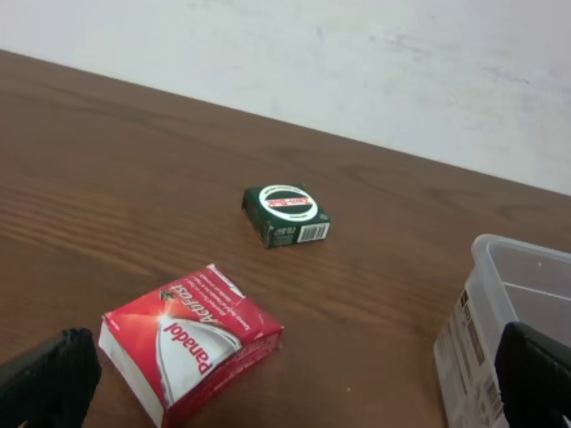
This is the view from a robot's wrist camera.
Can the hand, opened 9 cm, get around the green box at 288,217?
Yes
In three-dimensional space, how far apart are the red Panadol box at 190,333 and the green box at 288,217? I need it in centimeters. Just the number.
15.8
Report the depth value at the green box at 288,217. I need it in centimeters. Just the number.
37.5
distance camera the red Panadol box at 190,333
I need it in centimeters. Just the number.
24.1
